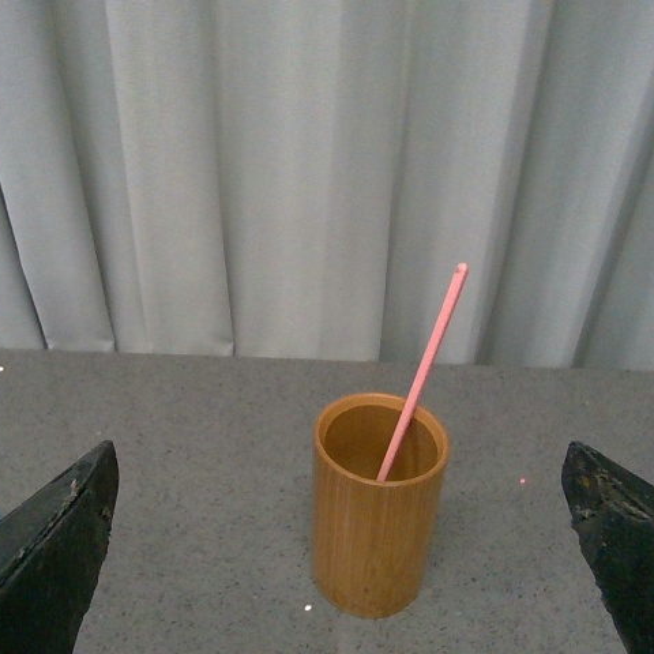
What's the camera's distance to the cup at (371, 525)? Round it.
Roughly 31 cm.
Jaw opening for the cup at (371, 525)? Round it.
Roughly 7 cm.
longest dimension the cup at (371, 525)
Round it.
Around 15 cm, longest side.
